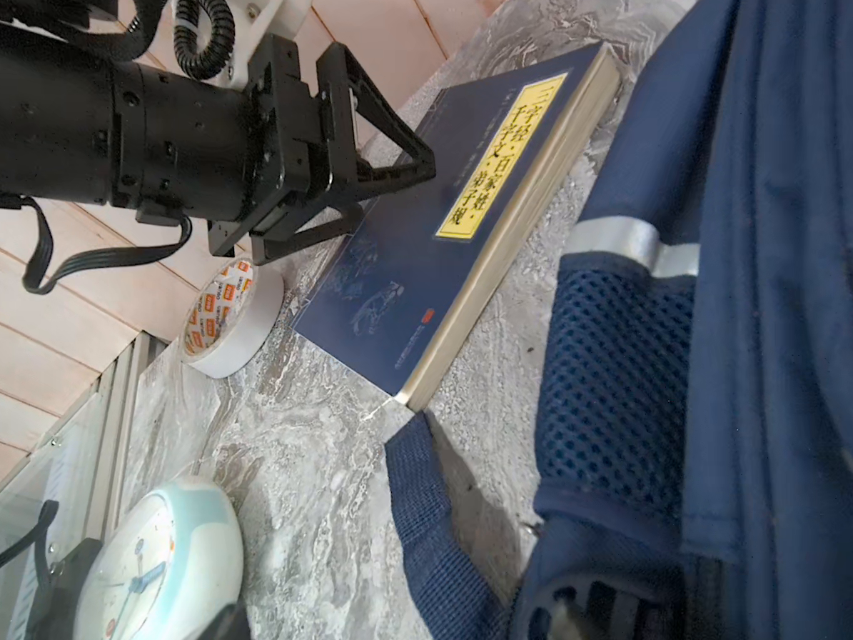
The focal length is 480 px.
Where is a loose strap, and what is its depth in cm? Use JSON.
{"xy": [433, 543], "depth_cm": 17.1}
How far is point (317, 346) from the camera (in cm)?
29.5
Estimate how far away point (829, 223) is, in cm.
8.8
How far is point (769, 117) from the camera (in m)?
0.105
